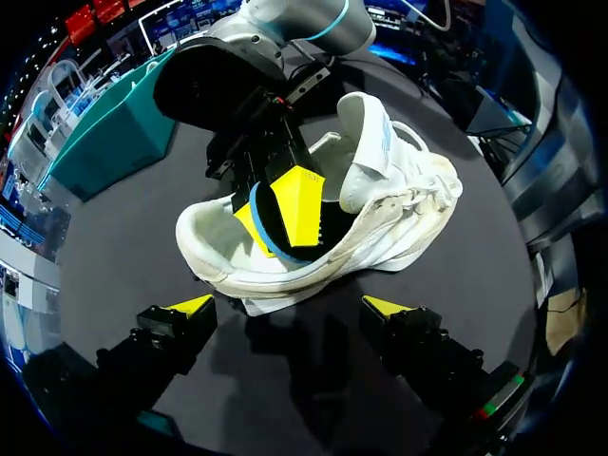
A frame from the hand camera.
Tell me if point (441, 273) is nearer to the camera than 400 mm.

yes

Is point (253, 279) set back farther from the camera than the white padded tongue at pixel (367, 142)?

yes

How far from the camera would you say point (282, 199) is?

about 102 mm

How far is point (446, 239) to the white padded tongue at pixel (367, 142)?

about 196 mm

